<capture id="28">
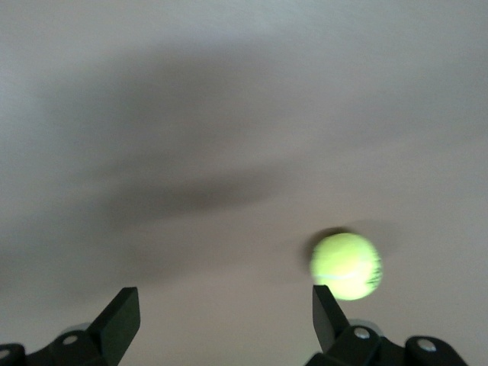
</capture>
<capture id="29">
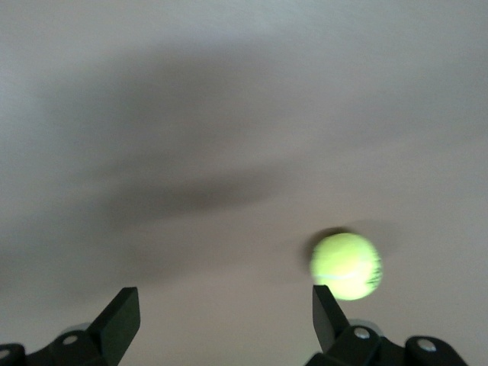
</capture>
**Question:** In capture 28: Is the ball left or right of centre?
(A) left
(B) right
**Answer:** (B) right

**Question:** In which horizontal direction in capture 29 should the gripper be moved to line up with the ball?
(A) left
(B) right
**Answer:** (B) right

